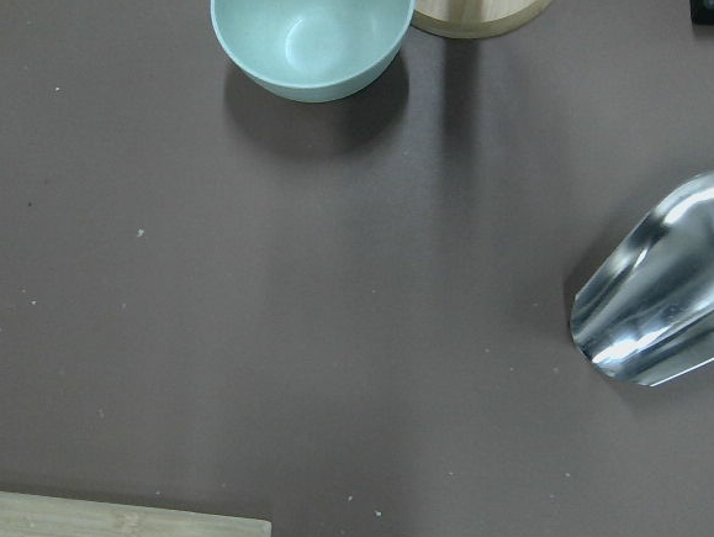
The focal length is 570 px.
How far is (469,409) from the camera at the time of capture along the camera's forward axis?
1.188ft

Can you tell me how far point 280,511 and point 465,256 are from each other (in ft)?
0.668

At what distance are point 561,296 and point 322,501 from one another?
202 millimetres

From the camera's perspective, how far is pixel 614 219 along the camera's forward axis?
38.3 cm

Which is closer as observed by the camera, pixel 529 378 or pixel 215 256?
pixel 529 378

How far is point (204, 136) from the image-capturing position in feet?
1.378

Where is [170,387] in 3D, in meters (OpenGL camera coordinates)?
(-0.124, -0.079, -0.380)

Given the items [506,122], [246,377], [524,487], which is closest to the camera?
[524,487]

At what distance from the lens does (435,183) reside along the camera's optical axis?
398mm

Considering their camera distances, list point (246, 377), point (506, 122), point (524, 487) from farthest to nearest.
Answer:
point (506, 122) > point (246, 377) > point (524, 487)

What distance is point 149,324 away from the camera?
0.391 m

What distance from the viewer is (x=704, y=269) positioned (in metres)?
0.347

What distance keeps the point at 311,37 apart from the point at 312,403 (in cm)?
26.3

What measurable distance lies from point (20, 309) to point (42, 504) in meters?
0.134

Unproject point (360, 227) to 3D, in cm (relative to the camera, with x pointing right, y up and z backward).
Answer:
(0.3, 2.8, -39.5)

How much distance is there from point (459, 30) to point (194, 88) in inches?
7.91

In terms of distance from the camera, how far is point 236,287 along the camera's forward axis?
0.392 meters

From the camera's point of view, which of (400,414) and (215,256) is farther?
(215,256)

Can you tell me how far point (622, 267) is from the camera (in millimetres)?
350

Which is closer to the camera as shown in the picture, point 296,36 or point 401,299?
point 401,299

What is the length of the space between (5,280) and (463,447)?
1.109 ft

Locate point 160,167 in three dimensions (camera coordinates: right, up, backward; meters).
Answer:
(-0.143, 0.074, -0.417)

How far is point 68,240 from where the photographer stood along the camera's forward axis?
41.0 cm
